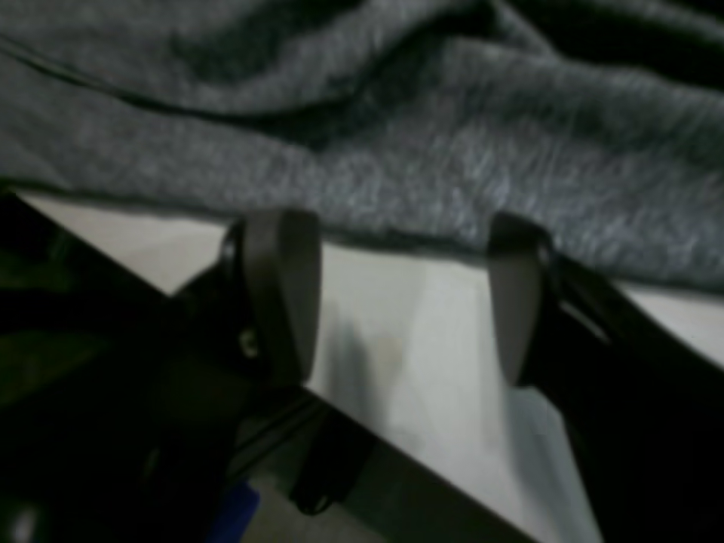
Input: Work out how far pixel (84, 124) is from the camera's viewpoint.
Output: It's 16.6 cm away.
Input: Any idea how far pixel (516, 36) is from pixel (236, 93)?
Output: About 9.4 cm.
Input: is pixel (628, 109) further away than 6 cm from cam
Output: Yes.
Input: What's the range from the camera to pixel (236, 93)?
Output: Maybe 14.8 cm.
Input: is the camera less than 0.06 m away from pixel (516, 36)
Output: No.
